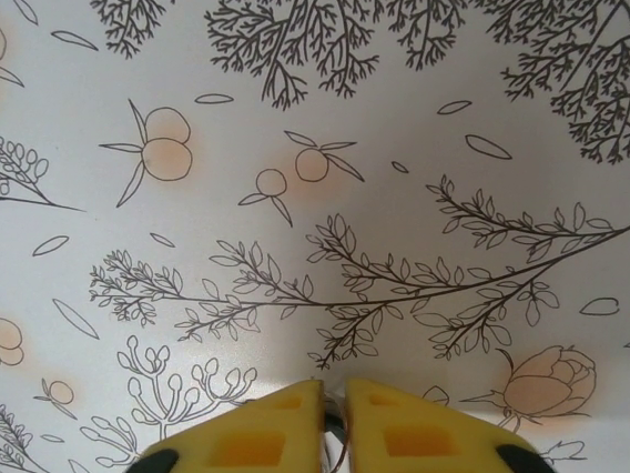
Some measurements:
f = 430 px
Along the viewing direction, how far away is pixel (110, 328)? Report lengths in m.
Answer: 0.105m
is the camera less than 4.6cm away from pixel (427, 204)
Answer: no
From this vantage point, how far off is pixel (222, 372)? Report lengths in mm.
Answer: 103mm
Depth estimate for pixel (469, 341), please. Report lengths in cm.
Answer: 9.0cm
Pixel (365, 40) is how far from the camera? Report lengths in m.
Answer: 0.077m
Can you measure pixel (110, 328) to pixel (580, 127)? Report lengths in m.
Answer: 0.109m
